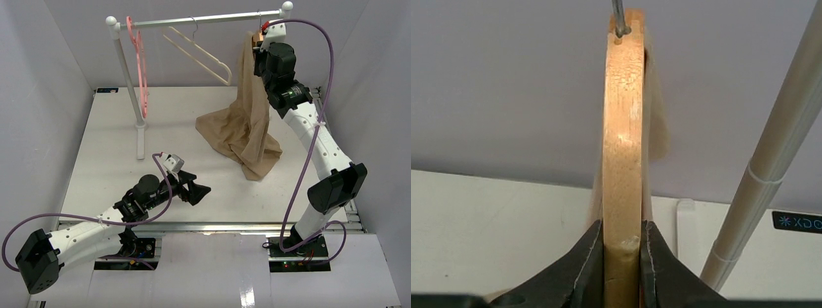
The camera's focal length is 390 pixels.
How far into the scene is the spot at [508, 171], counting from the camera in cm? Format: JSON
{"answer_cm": 64.5}
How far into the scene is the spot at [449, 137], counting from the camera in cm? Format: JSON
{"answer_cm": 59.7}
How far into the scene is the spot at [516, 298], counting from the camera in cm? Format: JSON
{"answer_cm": 7.6}
